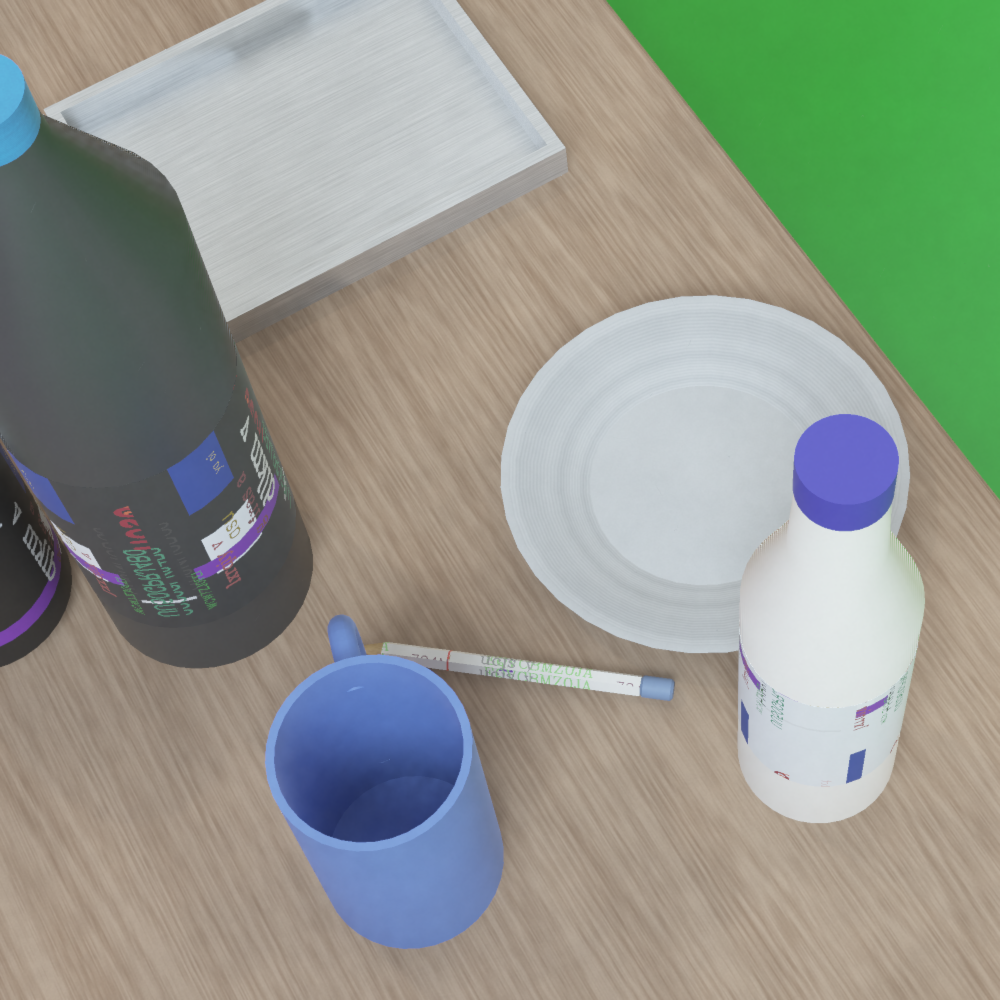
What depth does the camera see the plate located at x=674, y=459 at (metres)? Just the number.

0.873

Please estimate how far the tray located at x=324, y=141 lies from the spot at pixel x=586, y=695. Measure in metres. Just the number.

0.301

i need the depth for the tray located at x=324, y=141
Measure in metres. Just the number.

0.969

